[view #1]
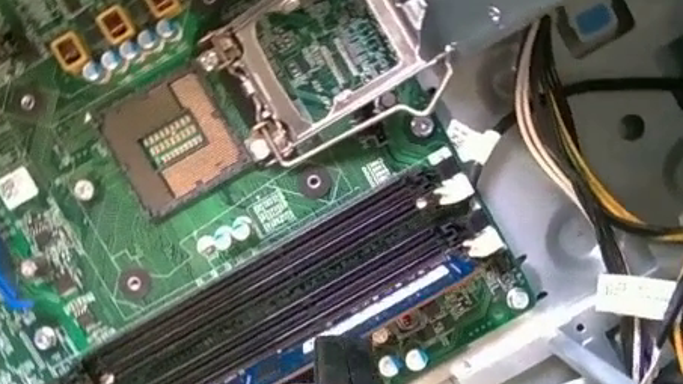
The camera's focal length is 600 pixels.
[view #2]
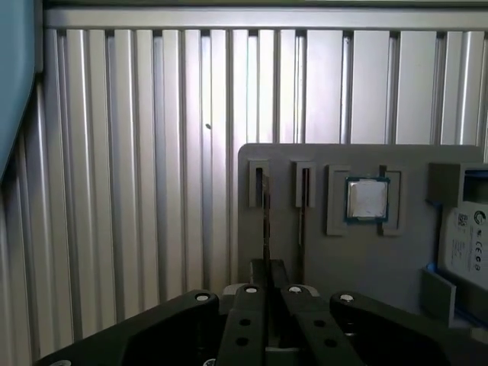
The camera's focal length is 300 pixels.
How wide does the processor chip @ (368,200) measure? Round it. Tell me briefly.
I'd put it at 4 centimeters.

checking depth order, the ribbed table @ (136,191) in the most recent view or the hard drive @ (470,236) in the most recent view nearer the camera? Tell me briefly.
The hard drive sits closer.

